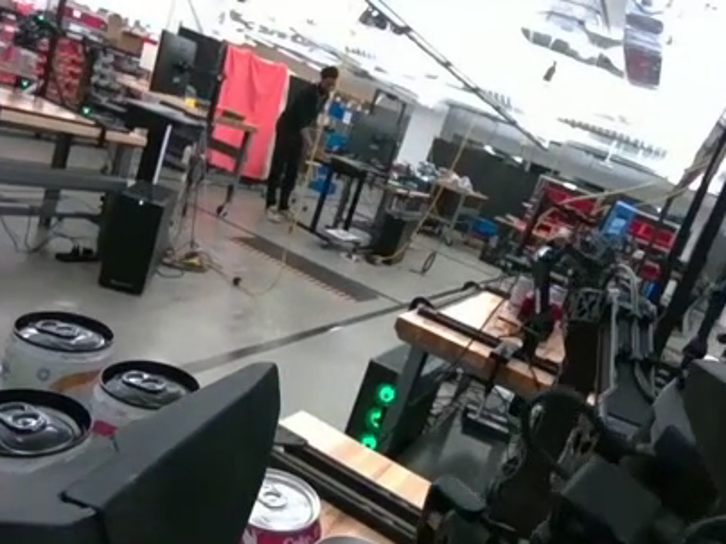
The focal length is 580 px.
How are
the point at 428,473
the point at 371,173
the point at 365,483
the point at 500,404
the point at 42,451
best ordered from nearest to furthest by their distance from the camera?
the point at 42,451, the point at 365,483, the point at 428,473, the point at 500,404, the point at 371,173

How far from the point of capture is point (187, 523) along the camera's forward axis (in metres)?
0.077

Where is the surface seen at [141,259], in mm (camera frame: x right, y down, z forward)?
(-1341, -72, 3758)

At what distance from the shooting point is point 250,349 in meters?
3.457

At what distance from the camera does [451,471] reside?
2.447 m

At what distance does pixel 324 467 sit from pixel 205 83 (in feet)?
14.304

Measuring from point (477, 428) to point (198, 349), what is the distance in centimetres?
154.9

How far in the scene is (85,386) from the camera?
361mm

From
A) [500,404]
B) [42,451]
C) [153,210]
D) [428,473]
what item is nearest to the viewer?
[42,451]

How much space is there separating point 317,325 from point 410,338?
2.280m

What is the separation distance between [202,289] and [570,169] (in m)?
3.430

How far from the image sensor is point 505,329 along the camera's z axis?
2.051 m

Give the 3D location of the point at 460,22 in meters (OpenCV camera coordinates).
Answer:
(0.916, -2.305, 5.357)

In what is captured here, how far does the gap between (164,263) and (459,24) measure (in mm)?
3365

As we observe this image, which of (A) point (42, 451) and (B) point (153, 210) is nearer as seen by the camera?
(A) point (42, 451)

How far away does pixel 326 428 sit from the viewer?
3.349 ft

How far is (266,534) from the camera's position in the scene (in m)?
0.308

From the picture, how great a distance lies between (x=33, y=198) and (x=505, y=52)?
3946mm

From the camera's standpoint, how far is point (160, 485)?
0.071 meters

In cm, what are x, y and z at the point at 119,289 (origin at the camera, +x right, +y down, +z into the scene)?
(-147.2, 11.5, 376.4)

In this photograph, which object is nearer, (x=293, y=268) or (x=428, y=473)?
(x=428, y=473)

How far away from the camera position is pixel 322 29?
18.738 feet

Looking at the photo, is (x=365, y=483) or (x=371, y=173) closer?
(x=365, y=483)
